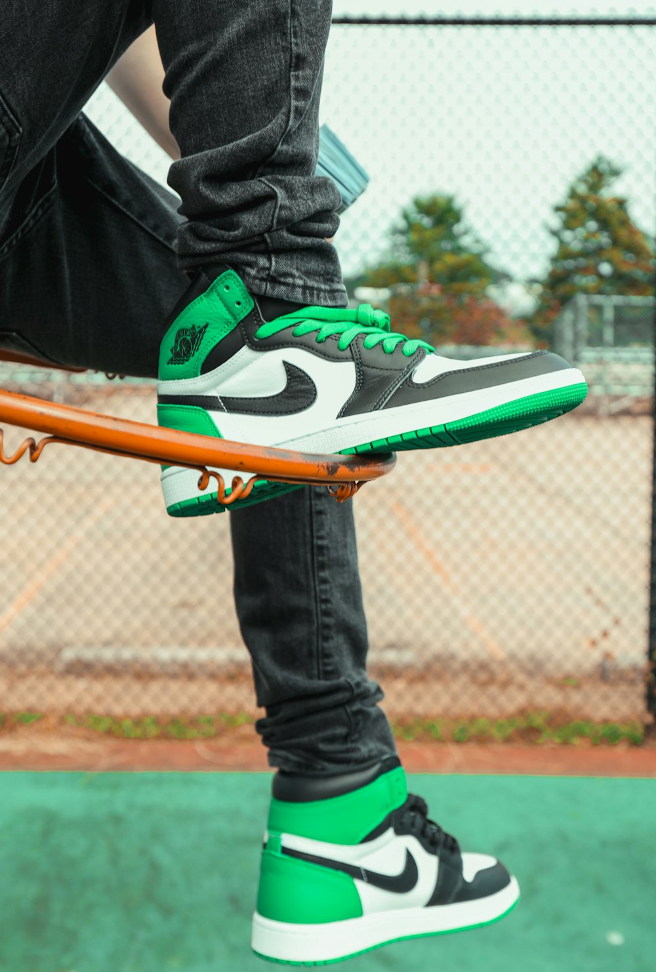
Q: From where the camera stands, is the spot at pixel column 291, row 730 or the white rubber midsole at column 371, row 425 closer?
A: white rubber midsole at column 371, row 425
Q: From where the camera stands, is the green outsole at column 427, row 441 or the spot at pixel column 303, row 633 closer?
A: green outsole at column 427, row 441
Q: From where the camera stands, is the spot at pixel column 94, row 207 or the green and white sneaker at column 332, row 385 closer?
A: green and white sneaker at column 332, row 385
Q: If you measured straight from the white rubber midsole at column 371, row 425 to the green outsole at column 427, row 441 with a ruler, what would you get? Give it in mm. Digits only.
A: 40
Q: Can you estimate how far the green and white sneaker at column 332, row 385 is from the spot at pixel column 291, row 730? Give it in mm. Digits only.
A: 377
